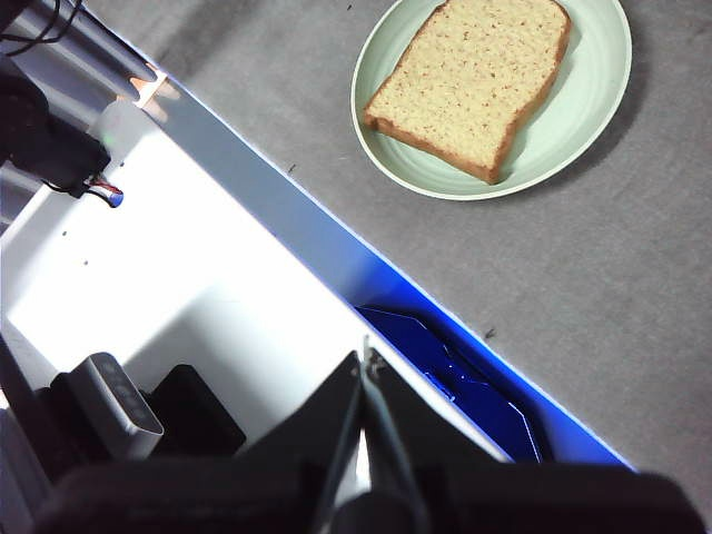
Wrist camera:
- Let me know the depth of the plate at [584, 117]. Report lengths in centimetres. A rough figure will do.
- 35 centimeters
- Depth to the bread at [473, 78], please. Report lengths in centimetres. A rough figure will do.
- 37 centimeters
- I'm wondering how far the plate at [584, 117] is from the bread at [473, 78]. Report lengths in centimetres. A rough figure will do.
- 8 centimeters
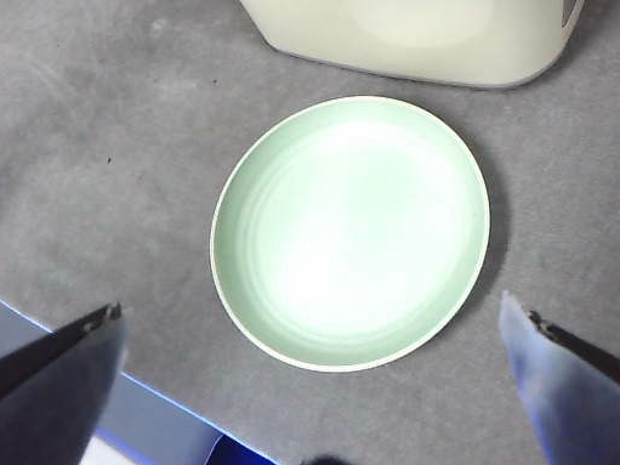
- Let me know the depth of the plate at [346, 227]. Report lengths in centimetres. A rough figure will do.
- 40 centimeters
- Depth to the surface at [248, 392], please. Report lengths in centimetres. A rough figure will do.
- 39 centimeters
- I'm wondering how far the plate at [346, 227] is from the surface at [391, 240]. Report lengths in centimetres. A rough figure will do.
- 4 centimeters
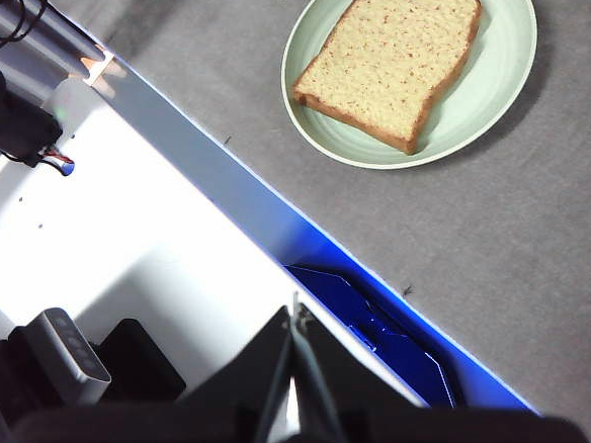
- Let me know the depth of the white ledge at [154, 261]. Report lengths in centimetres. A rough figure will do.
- 43 centimeters
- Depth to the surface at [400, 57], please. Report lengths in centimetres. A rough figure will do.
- 37 centimeters
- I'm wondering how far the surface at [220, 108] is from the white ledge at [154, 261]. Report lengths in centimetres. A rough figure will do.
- 16 centimeters
